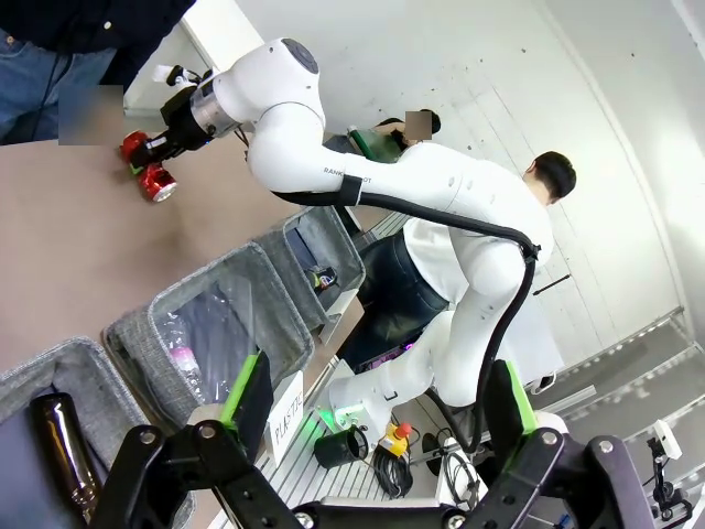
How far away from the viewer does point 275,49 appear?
47.3 centimetres

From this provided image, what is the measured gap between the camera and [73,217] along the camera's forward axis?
0.474 meters

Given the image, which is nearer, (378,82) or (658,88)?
(658,88)

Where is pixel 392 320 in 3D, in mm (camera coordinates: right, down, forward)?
(167, 206, 1644)

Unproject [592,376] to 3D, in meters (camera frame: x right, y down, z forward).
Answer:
(2.138, 0.945, 3.038)

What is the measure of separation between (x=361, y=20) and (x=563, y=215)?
7.075 ft

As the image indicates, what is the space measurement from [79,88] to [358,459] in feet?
3.199

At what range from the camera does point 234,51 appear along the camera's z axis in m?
1.230

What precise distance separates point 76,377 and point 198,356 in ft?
0.714

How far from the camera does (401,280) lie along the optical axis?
1.550m

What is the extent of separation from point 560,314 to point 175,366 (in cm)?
323.5

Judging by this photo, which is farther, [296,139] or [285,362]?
[285,362]

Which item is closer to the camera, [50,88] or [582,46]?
[50,88]

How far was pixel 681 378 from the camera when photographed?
2270 mm

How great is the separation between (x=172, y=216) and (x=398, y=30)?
107.61 inches

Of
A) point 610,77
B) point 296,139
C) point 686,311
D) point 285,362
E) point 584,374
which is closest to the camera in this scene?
point 296,139

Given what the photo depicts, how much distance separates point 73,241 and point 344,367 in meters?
0.829

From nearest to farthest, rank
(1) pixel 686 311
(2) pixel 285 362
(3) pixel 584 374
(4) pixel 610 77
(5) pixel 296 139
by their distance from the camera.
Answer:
(5) pixel 296 139 → (2) pixel 285 362 → (4) pixel 610 77 → (1) pixel 686 311 → (3) pixel 584 374

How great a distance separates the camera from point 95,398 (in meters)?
0.364

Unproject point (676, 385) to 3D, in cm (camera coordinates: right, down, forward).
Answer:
(250.9, 88.7, 226.3)

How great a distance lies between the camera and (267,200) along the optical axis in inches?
37.68

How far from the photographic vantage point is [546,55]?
7.832 ft

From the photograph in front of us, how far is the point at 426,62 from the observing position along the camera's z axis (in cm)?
271.3
